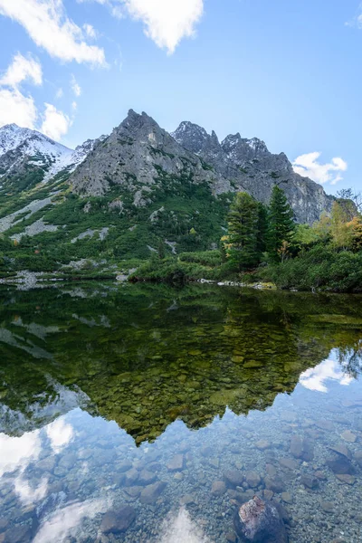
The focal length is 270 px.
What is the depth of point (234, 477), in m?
3.742
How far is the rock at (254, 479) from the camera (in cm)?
368.2
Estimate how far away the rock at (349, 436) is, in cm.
457.4
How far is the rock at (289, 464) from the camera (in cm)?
399.0
